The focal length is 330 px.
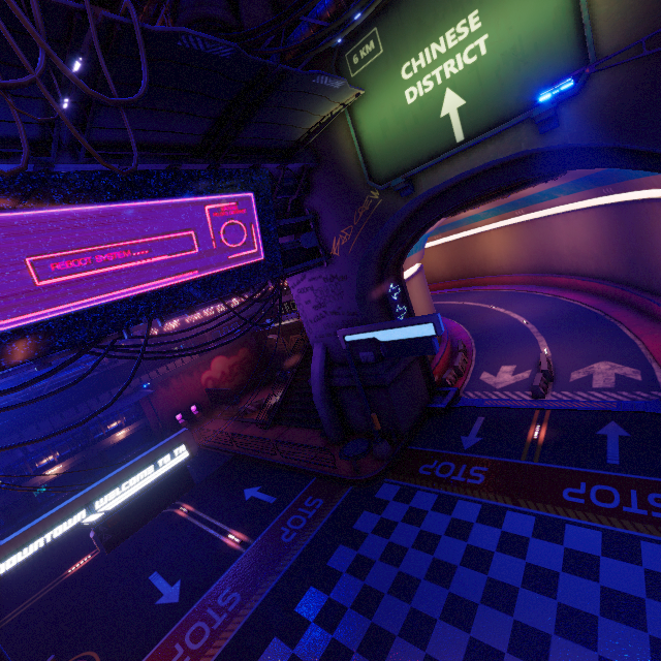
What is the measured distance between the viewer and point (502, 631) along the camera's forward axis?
887 cm

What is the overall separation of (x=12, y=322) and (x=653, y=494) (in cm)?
1954

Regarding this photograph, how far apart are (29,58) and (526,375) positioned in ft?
80.6

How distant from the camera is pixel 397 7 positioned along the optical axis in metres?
11.3

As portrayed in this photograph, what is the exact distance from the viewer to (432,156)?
12297mm

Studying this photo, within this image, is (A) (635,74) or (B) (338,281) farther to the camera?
(B) (338,281)

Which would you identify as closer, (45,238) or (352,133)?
(45,238)

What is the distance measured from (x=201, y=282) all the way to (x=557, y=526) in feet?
48.4

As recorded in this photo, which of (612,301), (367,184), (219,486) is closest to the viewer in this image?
(367,184)

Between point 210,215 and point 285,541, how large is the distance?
45.5 ft

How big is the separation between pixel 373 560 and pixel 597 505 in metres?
7.99

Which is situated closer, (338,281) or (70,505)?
(70,505)

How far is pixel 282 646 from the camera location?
10.4 metres

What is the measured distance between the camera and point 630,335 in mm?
21297

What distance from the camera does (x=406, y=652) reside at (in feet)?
30.1

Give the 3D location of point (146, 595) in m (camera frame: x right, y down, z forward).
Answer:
(-8.01, 11.51, 14.36)

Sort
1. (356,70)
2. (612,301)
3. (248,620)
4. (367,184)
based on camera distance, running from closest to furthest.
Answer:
(248,620) < (356,70) < (367,184) < (612,301)

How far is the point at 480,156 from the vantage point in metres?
11.9

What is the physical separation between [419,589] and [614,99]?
625 inches

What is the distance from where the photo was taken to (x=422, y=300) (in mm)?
25641

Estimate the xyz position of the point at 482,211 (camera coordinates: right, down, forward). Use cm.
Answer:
(1942, -1520, 4212)

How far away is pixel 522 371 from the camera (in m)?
21.6

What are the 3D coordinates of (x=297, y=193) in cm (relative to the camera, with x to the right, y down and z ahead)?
(-159, -670, 1619)
